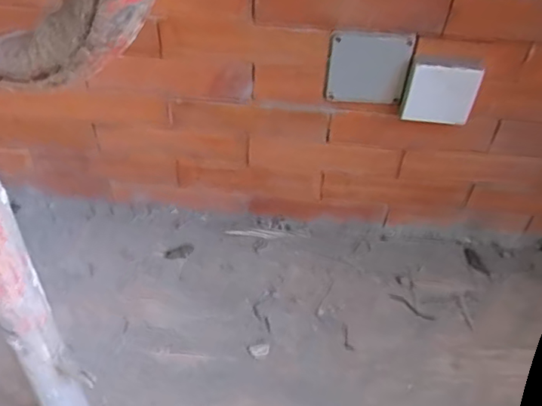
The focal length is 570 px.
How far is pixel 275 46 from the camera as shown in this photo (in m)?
0.723

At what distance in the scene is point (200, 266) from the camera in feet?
2.920

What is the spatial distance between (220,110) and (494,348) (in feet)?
1.697

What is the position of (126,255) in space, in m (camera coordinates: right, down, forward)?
(-0.232, 0.084, 0.910)

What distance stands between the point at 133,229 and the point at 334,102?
1.310 feet

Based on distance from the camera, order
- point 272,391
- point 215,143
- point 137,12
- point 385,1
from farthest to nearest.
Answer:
point 215,143
point 272,391
point 385,1
point 137,12

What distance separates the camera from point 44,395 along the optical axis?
0.546 meters

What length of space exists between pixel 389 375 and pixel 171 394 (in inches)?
11.79

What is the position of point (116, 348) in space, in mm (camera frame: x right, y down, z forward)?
(-223, 210, 820)

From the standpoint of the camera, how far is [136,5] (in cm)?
17.7

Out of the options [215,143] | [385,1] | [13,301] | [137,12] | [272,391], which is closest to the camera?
[137,12]

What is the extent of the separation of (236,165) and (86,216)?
0.934 ft

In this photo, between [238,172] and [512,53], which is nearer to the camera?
[512,53]

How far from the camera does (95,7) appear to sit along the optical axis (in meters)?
0.177

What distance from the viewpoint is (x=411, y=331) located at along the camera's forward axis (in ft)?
2.715

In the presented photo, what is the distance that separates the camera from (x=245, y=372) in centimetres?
77.8

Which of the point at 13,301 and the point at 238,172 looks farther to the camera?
the point at 238,172

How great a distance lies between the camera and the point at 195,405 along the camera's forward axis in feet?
2.475

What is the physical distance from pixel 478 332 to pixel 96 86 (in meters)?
0.648

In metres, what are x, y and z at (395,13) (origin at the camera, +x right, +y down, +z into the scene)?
(0.150, -0.228, 0.682)

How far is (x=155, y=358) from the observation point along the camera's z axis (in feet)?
2.636

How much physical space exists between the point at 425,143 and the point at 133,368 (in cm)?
52.5
